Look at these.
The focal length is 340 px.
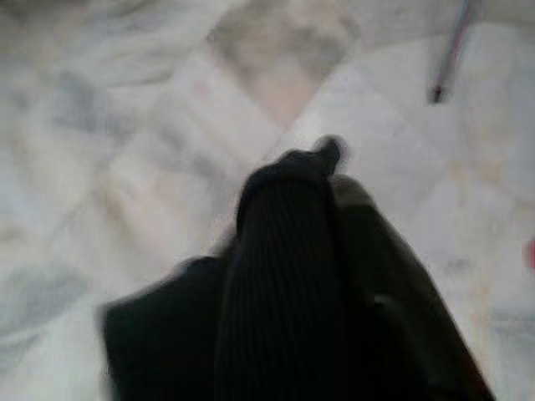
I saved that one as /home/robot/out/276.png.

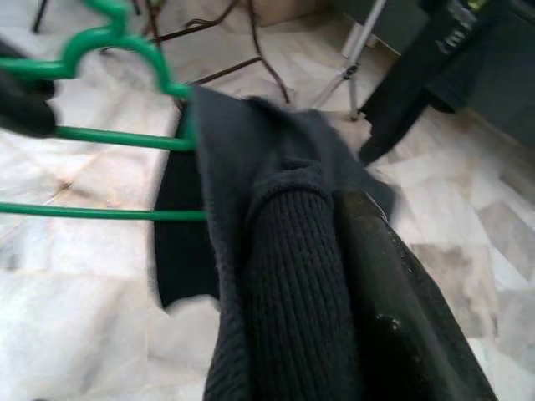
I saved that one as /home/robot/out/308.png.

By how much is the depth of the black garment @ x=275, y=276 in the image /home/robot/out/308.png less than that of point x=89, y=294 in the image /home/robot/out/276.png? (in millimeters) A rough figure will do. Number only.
656

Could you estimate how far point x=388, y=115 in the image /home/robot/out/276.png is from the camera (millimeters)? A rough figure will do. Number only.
754

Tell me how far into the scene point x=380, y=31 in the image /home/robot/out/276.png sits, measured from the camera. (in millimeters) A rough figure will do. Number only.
809

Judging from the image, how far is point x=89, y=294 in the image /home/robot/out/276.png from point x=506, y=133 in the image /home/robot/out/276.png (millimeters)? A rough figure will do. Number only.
967

